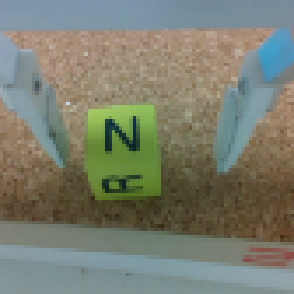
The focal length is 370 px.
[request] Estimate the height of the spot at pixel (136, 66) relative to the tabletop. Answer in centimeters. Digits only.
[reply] 0.0
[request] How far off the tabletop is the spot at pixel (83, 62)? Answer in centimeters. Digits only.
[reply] 0.0
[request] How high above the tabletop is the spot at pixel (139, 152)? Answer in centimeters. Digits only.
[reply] 3.6
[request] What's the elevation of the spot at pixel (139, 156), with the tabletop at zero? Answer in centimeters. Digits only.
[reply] 3.5
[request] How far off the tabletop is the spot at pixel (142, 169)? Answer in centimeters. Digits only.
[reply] 3.0
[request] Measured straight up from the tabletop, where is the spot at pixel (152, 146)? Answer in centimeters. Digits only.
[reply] 3.6
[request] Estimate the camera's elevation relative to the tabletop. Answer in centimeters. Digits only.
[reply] 17.9
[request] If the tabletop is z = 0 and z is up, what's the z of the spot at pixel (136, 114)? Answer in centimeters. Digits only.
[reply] 3.6
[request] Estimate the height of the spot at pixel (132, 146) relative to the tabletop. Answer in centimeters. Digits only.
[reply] 3.6
